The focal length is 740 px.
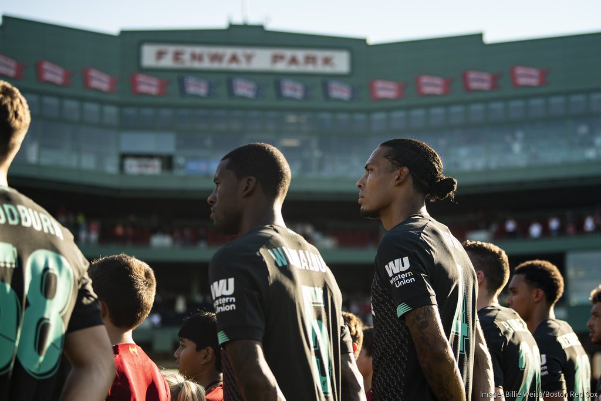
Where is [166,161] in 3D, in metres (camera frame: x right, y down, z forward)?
(-7.18, -2.08, 39.94)

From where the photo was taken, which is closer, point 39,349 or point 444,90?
point 39,349

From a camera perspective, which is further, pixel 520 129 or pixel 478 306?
pixel 520 129

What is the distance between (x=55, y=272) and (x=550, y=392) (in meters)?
4.79

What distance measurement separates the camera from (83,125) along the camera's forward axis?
3853 cm

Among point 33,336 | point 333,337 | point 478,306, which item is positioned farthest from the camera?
point 478,306

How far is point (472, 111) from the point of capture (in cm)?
3934

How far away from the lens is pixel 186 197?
3991 centimetres

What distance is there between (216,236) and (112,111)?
864 cm

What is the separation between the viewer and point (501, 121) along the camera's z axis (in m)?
38.8

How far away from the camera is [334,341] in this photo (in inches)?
151

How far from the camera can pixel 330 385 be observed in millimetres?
3693

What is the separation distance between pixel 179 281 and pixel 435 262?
38928 mm

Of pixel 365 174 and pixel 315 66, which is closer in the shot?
pixel 365 174

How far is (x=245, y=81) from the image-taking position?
40344 millimetres

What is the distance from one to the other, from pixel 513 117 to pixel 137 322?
121ft

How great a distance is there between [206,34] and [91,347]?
39198mm

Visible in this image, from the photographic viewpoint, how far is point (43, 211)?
2877mm

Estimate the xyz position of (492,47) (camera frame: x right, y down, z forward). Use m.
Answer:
(10.23, -8.18, 39.66)

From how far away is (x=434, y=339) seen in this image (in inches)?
148

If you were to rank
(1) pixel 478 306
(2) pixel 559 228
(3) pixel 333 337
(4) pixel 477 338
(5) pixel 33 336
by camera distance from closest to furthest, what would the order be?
(5) pixel 33 336 → (3) pixel 333 337 → (4) pixel 477 338 → (1) pixel 478 306 → (2) pixel 559 228

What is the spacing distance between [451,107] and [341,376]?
3697 cm

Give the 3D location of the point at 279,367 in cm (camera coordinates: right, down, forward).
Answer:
(-10, 79, 350)
